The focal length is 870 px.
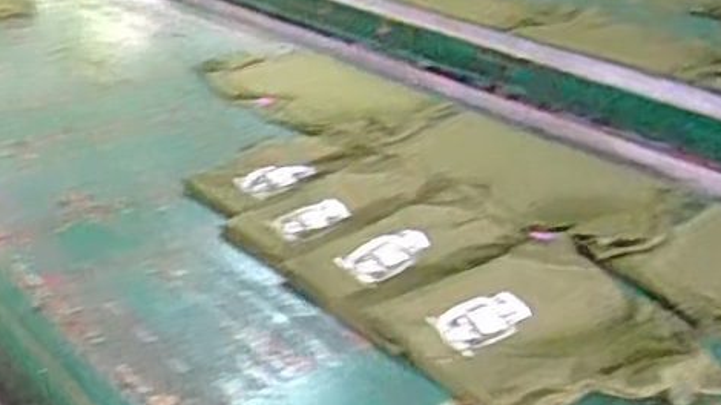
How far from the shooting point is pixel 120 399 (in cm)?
95.0

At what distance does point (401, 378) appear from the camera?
40.73 inches

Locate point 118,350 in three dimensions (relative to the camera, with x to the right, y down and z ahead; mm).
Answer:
(-285, 174, 1020)

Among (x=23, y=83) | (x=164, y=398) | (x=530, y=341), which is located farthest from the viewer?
(x=23, y=83)

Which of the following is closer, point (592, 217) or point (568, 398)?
point (568, 398)

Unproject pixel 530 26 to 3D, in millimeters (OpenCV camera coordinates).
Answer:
(550, -571, 2839)

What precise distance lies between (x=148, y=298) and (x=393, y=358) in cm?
34.2

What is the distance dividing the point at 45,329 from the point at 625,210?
2.922 ft

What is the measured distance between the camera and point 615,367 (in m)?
1.047

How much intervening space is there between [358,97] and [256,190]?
559mm

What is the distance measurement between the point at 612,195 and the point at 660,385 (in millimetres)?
460

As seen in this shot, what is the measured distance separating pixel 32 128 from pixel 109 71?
38.6cm

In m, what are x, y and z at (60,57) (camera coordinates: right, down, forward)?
(-0.703, -0.339, 1.994)

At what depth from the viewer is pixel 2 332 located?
1.056 metres

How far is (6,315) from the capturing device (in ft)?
3.567

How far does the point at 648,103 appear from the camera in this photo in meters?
2.118

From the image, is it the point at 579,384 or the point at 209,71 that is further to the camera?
the point at 209,71

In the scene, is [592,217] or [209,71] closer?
[592,217]

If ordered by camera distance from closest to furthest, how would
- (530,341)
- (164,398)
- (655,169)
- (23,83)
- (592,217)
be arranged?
1. (164,398)
2. (530,341)
3. (592,217)
4. (655,169)
5. (23,83)

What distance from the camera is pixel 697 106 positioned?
6.657ft

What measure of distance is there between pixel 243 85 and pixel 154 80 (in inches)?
8.03

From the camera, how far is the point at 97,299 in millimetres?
1138

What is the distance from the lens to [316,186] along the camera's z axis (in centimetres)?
144.8
